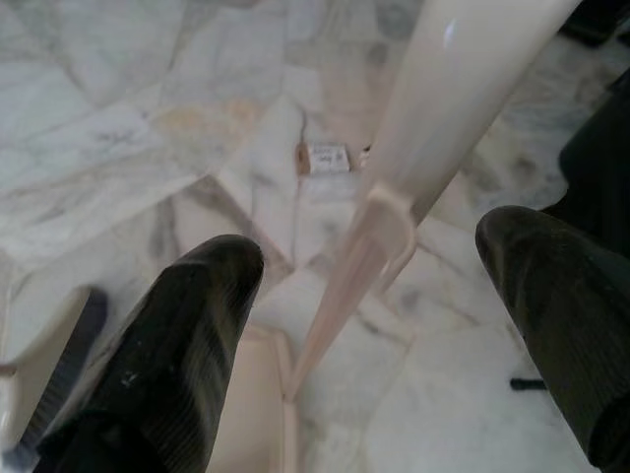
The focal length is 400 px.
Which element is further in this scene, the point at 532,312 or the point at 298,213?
the point at 298,213

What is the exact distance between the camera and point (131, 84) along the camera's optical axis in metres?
1.033

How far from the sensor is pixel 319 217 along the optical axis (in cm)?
92.6

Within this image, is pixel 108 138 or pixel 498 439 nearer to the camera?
pixel 498 439

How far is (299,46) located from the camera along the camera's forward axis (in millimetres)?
1227

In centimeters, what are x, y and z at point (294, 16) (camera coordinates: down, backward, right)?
(-70.5, -130.1, -7.2)

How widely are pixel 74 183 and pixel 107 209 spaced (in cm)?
10.3

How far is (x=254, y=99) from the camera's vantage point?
107.9 cm

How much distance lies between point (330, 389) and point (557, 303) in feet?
2.388

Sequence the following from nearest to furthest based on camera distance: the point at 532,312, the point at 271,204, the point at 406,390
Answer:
the point at 532,312 < the point at 406,390 < the point at 271,204

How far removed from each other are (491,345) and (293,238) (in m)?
0.486

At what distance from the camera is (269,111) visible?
3.496 feet

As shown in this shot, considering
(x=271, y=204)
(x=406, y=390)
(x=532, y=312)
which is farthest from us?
(x=271, y=204)

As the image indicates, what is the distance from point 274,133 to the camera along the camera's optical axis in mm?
1031

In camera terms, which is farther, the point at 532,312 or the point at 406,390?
the point at 406,390

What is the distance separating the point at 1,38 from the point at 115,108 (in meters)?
0.375

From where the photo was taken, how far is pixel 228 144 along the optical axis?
0.988 m

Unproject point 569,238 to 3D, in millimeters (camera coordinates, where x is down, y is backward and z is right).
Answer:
(1, -76, 48)

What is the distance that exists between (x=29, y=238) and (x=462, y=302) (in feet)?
3.016

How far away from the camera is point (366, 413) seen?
0.734 meters

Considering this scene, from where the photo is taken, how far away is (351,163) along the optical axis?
1023 mm

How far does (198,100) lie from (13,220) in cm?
50.4

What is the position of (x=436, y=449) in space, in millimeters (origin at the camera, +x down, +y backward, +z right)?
(400, -730, 220)
